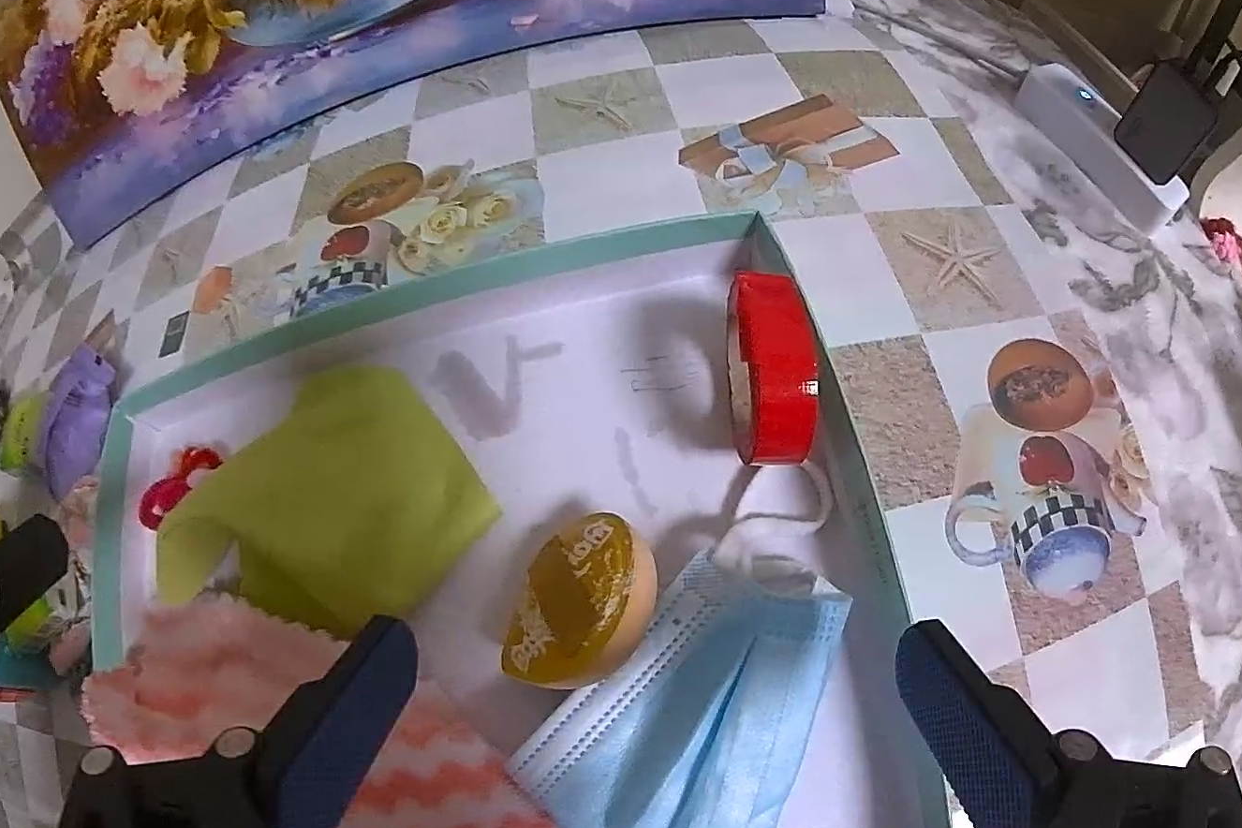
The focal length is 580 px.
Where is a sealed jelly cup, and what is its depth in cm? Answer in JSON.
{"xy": [581, 602], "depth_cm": 13.7}
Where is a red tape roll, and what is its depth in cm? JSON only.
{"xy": [773, 380], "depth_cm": 13.5}
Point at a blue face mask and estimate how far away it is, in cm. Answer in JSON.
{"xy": [717, 738], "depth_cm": 13.0}
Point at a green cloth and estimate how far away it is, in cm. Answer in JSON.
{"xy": [342, 495], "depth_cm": 16.6}
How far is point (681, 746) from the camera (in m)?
0.132
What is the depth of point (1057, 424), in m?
0.183
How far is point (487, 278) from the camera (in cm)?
18.8
